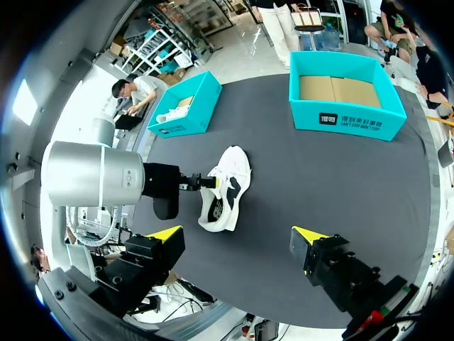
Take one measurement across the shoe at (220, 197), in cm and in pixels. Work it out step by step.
Real size ≈ 28.1 cm
Edge pixels: (210, 230), (238, 146)
Apparent size = √((238 − 210)² + (230 − 146)²) = 89 px
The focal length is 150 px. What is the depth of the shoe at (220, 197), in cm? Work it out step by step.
Distance = focal length × real size / apparent size = 150 × 28.1 / 89 = 47.4 cm
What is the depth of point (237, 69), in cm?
201.0
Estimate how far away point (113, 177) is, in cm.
15.9
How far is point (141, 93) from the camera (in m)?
1.327
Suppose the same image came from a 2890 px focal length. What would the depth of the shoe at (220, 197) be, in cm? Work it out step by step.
Distance = focal length × real size / apparent size = 2890 × 28.1 / 89 = 912.5 cm
